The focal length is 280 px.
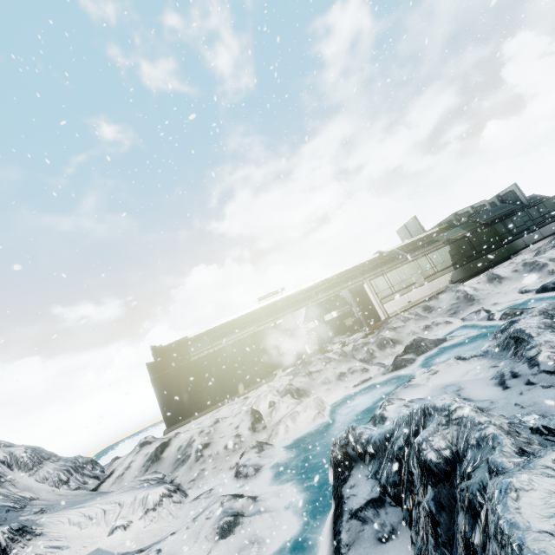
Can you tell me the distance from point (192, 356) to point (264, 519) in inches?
478

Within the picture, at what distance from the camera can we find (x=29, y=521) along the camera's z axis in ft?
23.3

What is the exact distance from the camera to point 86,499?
8.69 metres

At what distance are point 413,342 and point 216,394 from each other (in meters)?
10.5

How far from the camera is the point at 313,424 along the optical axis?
854cm

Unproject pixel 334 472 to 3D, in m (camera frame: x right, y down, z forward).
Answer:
(0.96, 3.29, 4.68)

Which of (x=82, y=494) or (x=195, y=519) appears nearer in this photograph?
(x=195, y=519)

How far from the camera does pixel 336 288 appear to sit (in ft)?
60.7

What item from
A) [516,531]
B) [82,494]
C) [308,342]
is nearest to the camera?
[516,531]

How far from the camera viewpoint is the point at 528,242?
67.7 feet

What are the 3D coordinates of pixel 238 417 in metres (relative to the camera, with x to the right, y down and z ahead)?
(-1.43, 5.18, 10.26)

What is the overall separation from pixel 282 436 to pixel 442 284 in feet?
51.7

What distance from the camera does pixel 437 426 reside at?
129 inches

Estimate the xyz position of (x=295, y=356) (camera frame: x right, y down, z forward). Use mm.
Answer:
(1059, 4727, 16531)

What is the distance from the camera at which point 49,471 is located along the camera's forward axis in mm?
9688

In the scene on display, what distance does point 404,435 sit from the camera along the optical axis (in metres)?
4.00

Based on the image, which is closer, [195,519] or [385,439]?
[385,439]

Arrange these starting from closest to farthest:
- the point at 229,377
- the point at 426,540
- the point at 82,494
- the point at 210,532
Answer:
the point at 426,540
the point at 210,532
the point at 82,494
the point at 229,377

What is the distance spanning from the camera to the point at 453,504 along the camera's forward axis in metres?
2.73

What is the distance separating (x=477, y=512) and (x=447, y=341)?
9464 mm

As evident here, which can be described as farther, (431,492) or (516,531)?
(431,492)

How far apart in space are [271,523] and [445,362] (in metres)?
6.32

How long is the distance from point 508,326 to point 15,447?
17.3 metres
